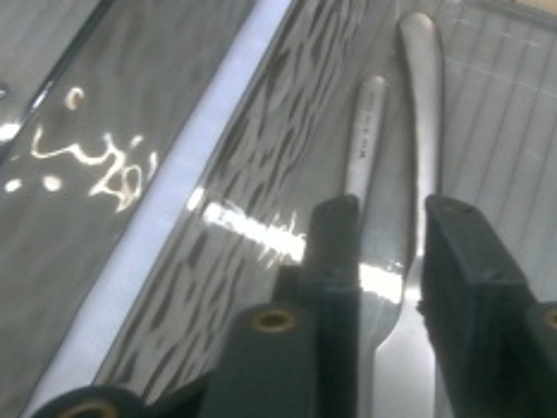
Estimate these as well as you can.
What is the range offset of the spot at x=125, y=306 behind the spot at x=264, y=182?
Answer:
28 millimeters
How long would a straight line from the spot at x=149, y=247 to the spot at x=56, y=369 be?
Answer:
51 millimeters
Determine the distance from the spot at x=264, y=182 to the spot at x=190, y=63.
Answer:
61 millimeters
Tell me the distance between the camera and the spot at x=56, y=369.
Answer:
189 millimeters
